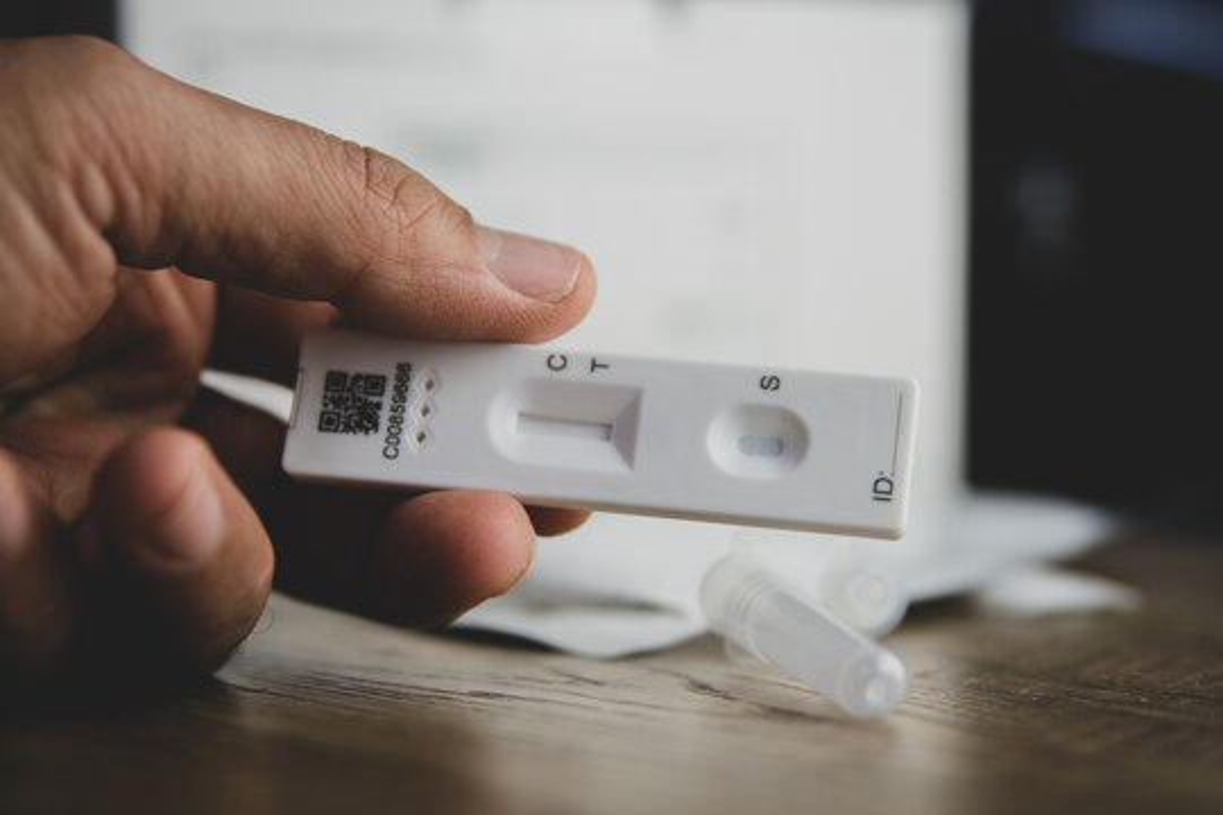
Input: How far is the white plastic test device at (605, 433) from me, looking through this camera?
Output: 21.3 cm.
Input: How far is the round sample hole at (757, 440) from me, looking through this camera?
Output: 20.7 cm.
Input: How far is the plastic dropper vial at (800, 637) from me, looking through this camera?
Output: 21.2 cm.
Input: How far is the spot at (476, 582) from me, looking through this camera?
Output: 21.6 cm.
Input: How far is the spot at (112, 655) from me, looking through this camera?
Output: 20.8 cm.
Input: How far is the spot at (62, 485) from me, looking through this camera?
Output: 22.0 cm.
